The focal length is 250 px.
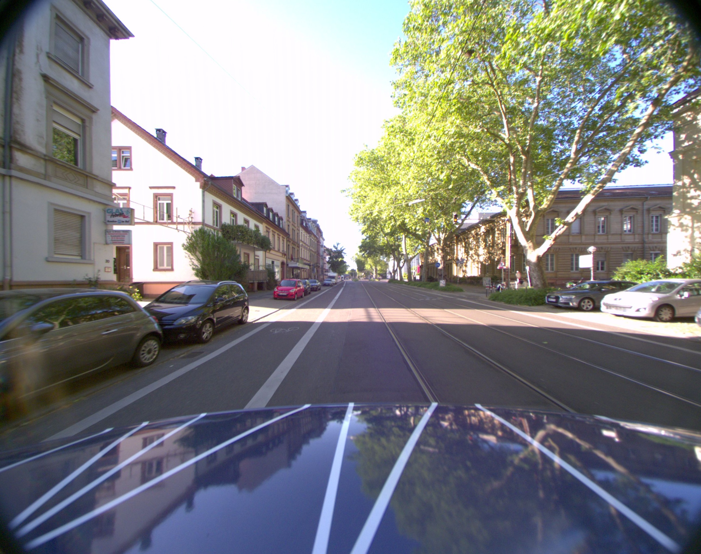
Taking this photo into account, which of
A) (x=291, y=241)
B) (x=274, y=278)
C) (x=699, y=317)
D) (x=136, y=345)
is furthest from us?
(x=291, y=241)

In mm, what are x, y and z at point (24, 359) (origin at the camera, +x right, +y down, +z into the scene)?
(-3941, 958, 2961)

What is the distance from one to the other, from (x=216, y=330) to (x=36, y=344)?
13.3ft

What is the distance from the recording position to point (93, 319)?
12.8 feet

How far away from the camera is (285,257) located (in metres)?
37.6

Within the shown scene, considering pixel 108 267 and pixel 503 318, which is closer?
pixel 503 318

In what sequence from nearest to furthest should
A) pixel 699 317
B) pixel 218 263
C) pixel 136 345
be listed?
pixel 136 345 < pixel 699 317 < pixel 218 263

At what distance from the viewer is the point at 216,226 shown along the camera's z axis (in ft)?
63.2

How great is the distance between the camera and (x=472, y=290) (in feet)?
92.1

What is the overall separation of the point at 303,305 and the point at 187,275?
8554mm

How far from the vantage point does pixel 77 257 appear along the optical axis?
367 inches

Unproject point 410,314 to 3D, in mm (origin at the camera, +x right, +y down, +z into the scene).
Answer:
(2615, 1546, 11010)

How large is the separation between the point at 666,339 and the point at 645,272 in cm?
1221

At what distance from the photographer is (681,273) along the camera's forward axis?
13.5 metres

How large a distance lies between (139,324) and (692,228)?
28.2 meters

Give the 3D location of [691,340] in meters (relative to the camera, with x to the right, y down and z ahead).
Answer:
(9.26, 1.66, 6.70)

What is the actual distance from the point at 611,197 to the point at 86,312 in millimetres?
42609

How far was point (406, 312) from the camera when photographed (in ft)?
38.1

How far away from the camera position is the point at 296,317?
11.0 meters

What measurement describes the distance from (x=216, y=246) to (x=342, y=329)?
42.2ft

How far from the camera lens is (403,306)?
44.8ft

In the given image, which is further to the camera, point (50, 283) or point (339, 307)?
point (339, 307)

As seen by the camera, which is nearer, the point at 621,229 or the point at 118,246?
the point at 118,246
